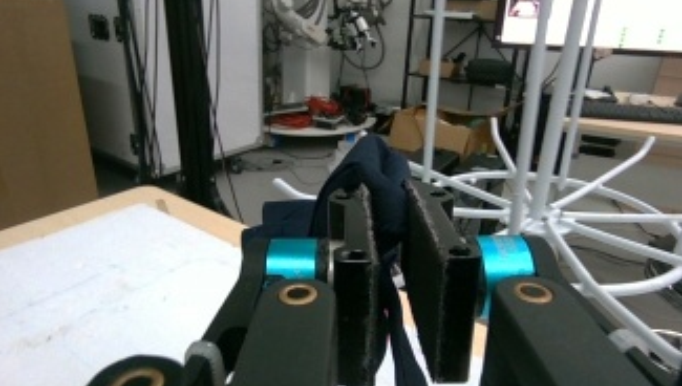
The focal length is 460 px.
The point at 177,63 further away than the point at 59,183? -> Nope
Less than 4 meters between the lens and the point at 108,70? -> Yep
From where the camera stands, is the point at 93,68 or the point at 599,38 closer? -> point at 599,38
how far away is the point at 43,311 from the camera in this shot
In m, please. Number only. -> 0.42
Let me know the depth of the point at 204,309. In m, please. Number only. -> 0.43
